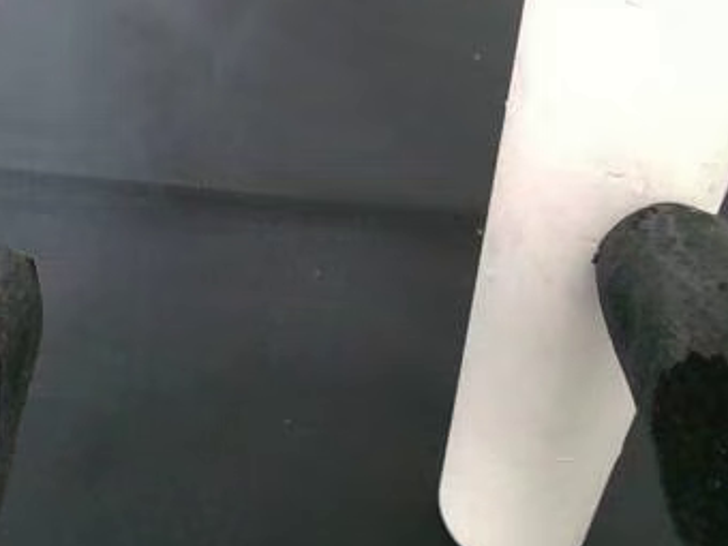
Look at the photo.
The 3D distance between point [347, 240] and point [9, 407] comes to 171mm.
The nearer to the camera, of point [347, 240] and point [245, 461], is point [245, 461].
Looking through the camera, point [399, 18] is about 377mm away.
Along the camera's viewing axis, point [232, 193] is 267mm out.
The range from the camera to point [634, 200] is 109mm.
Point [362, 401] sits 205mm from the camera.
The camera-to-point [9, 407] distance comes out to 86mm.
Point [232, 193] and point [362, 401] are 91mm apart.
